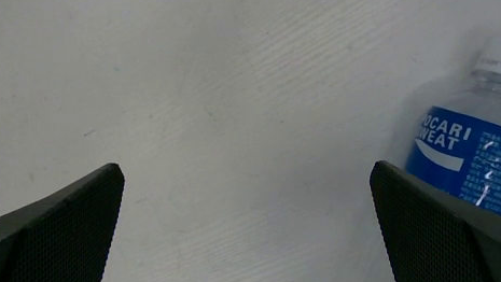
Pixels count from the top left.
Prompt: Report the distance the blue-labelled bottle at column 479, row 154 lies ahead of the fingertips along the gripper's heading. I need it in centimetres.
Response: Roughly 2.8 centimetres.

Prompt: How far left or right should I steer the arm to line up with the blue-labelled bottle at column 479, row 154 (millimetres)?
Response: Right 107 millimetres.

